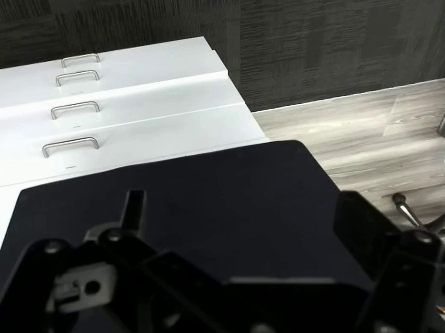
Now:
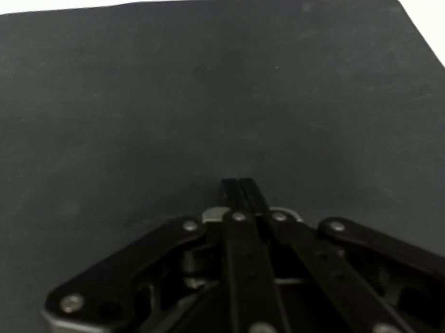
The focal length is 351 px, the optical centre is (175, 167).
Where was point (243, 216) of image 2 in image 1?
on the gripper
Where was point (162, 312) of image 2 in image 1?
on the gripper
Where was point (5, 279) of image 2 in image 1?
out of view
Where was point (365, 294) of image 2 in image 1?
on the gripper
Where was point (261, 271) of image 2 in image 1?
on the gripper
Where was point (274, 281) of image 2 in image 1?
on the gripper
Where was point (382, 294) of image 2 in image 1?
on the gripper
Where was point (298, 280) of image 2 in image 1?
on the gripper
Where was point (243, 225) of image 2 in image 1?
on the gripper
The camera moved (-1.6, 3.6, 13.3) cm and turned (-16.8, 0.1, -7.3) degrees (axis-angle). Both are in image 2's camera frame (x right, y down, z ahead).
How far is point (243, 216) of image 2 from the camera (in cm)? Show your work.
Match in image 1: it moves with the camera, so can't triangulate
Estimated depth: about 12.6 cm
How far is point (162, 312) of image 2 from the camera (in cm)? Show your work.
Match in image 1: it moves with the camera, so can't triangulate
Estimated depth: about 11.0 cm
